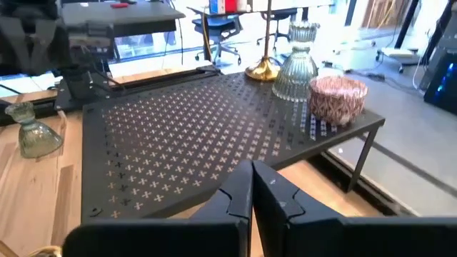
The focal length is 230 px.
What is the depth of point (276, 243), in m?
0.068
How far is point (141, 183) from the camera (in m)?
0.194
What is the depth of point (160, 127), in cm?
26.6
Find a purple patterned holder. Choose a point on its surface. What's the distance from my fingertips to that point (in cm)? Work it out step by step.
Where the fingertips would meet: pixel (254, 168), depth: about 10.9 cm
Purple patterned holder: pixel (338, 92), depth: about 24.9 cm
Ahead = object depth - fingertip depth = 24.9 - 10.9 = 14.0 cm
Right of the fingertips: about 10.5 cm
Down from the fingertips: about -5.8 cm
Total distance = sqrt(ahead^2 + right^2 + down^2) = sqrt(14.0^2 + 10.5^2 + (-5.8)^2) = 18.4 cm
